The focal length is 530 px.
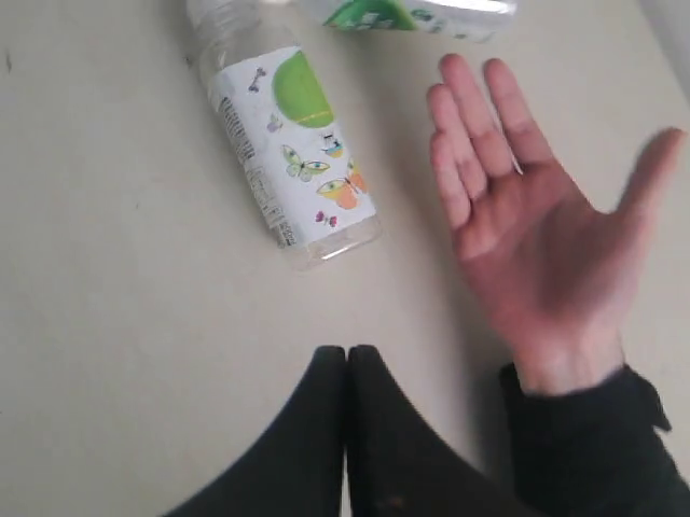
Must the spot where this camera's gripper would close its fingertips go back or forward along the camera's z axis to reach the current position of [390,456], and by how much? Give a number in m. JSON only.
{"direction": "back", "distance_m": 0.046}

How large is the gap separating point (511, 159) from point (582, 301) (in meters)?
0.091

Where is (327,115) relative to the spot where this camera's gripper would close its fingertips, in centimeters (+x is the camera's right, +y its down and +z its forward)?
(-0.9, -10.3, 19.1)

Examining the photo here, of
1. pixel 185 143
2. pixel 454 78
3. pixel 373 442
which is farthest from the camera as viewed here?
pixel 185 143

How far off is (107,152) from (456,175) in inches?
8.42

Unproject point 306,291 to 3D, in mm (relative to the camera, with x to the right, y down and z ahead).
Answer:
(-25, 37, 360)

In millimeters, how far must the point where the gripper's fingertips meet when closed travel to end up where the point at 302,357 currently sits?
243

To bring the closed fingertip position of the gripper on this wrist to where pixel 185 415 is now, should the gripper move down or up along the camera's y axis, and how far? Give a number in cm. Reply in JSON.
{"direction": "down", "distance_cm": 7.9}

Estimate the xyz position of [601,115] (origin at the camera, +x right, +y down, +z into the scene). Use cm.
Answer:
(21.3, -10.1, 44.4)

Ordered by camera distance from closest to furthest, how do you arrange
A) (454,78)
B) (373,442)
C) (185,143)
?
(373,442) → (454,78) → (185,143)

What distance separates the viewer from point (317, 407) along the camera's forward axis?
0.289 feet

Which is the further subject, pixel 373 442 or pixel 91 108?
pixel 91 108

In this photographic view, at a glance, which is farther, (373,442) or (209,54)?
(209,54)

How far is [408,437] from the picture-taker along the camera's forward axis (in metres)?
0.080

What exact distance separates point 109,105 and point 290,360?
0.653 feet

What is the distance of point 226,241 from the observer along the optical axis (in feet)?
1.139

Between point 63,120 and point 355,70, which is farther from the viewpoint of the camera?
point 355,70

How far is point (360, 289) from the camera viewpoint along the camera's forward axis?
14.62 inches

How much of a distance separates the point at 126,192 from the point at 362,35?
0.649 ft

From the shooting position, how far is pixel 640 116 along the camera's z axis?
1.499 ft

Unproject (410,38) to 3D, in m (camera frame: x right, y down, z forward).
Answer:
(0.050, -0.148, 0.398)

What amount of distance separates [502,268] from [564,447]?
111 millimetres

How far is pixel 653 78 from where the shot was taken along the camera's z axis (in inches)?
18.34

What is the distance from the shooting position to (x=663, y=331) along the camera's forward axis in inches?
17.59

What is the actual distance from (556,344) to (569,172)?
0.589 ft

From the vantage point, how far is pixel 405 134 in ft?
1.279

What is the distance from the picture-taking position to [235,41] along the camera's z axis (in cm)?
31.1
